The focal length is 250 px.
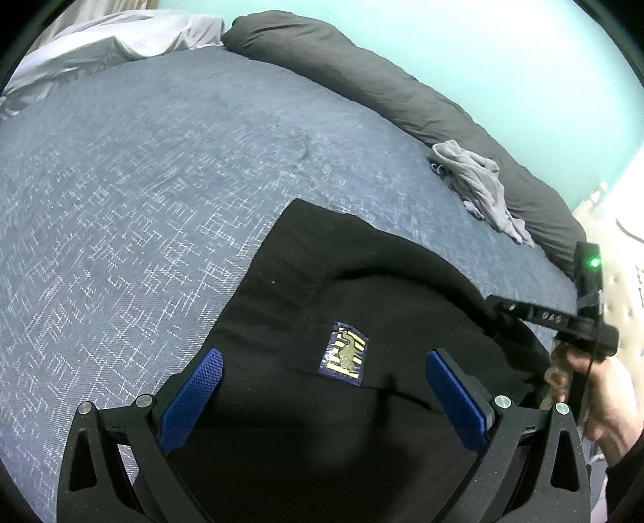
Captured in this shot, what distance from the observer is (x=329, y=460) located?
99 millimetres

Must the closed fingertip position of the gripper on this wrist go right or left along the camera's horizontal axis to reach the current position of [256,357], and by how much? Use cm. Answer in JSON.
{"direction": "left", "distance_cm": 3.5}

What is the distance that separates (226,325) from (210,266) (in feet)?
0.177

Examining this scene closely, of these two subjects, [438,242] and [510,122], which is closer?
[438,242]

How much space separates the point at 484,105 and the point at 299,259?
112.6cm

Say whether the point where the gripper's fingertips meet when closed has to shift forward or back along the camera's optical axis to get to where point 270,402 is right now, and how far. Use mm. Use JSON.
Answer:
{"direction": "back", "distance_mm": 20}

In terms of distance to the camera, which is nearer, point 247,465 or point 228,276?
point 247,465

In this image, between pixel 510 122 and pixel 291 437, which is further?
pixel 510 122

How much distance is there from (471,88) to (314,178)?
0.988m

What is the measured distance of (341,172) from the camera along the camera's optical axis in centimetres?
31.4

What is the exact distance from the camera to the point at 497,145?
2.228 feet

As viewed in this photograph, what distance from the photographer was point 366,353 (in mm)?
148

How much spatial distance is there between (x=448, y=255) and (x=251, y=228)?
0.889 feet

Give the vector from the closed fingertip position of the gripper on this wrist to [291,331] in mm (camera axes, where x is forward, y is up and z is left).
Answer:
(8, 2, 17)

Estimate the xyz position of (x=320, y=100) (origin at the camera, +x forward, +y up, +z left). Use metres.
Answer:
(0.494, 0.417, 0.004)

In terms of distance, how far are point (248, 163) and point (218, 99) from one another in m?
0.216

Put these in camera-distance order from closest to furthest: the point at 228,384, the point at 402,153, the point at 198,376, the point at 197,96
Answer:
the point at 198,376 → the point at 228,384 → the point at 197,96 → the point at 402,153

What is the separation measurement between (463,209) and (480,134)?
45.3 cm

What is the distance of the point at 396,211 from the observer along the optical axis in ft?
1.047

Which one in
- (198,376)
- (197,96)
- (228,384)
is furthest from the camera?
(197,96)

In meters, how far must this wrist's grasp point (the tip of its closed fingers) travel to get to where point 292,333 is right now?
0.019

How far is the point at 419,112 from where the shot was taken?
588 mm

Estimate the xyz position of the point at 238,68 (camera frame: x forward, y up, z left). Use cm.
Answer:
(46.2, 54.7, 22.5)

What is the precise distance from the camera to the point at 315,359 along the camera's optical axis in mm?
133

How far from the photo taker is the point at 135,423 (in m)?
0.048

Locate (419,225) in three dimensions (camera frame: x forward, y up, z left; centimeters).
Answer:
(32.7, 6.8, -13.6)

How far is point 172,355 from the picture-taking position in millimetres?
121
